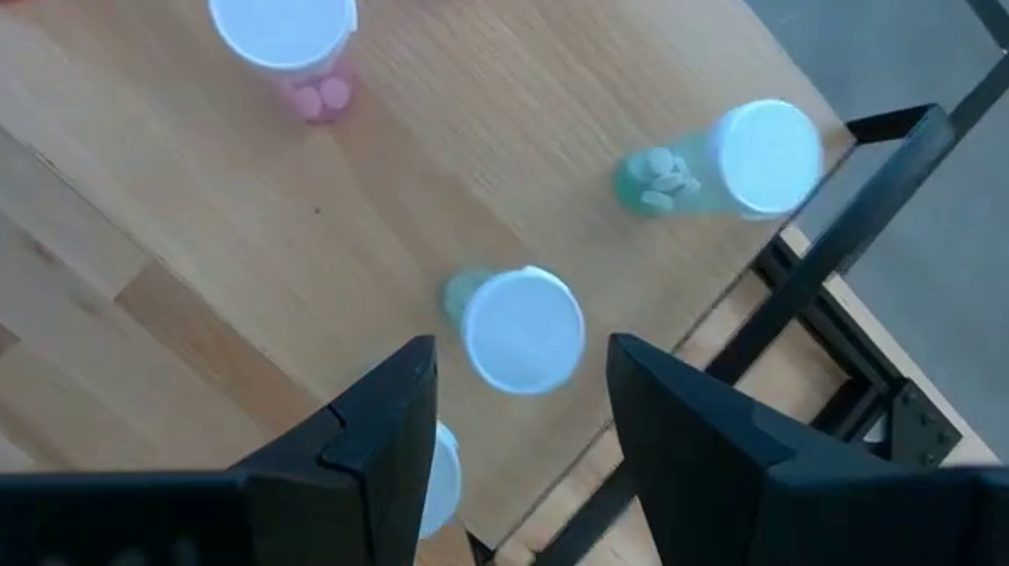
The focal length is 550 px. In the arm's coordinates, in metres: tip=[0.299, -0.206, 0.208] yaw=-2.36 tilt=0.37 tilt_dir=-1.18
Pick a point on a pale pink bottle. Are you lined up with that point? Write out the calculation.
Pale pink bottle: pixel (283, 0)
Where the gripper would land: (523, 349)
Error right in the picture ≈ -0.049 m
Error up in the picture ≈ 0.068 m
Picture right, in the arm's axes = (cos(yaw), sin(yaw)) = (cos(-2.36), sin(-2.36)) = (-0.710, -0.704)
Picture up, in the arm's axes = (-sin(yaw), cos(yaw)) = (0.704, -0.710)
Move = error right × picture right + error up × picture up = -0.049 × (-0.710, -0.704) + 0.068 × (0.704, -0.710) = (0.083, -0.014) m
Goal = tip + move = (0.299, -0.206) + (0.083, -0.014) = (0.382, -0.220) m
Distance to move = √(0.083² + (-0.014)²) = 0.084 m
Lined up (within 0.02 m)? 0.084 ≥ 0.02, so no
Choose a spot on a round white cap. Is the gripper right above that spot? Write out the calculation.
Round white cap: pixel (523, 321)
Where the gripper would land: (523, 349)
Error right in the picture ≈ 0.000 m
Error up in the picture ≈ 0.006 m
Picture right, in the arm's axes = (cos(yaw), sin(yaw)) = (cos(-2.36), sin(-2.36)) = (-0.710, -0.704)
Picture up, in the arm's axes = (-sin(yaw), cos(yaw)) = (0.704, -0.710)
Move = error right × picture right + error up × picture up = 0.000 × (-0.710, -0.704) + 0.006 × (0.704, -0.710) = (0.004, -0.004) m
Goal = tip + move = (0.299, -0.206) + (0.004, -0.004) = (0.303, -0.210) m
Distance to move = √(0.004² + (-0.004)²) = 0.006 m
Lined up (within 0.02 m)? 0.006 < 0.02, so yes
